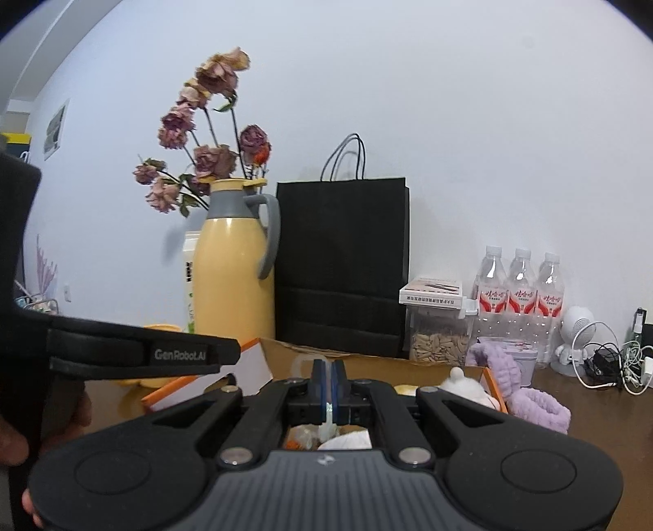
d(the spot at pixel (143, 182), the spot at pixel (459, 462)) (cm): 77.3
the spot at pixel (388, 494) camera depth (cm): 4.5
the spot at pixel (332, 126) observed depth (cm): 59.5
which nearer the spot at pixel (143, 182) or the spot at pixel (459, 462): spot at pixel (459, 462)
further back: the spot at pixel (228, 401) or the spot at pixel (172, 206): spot at pixel (172, 206)
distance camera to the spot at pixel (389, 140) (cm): 56.2
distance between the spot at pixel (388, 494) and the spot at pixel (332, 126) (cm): 68.4
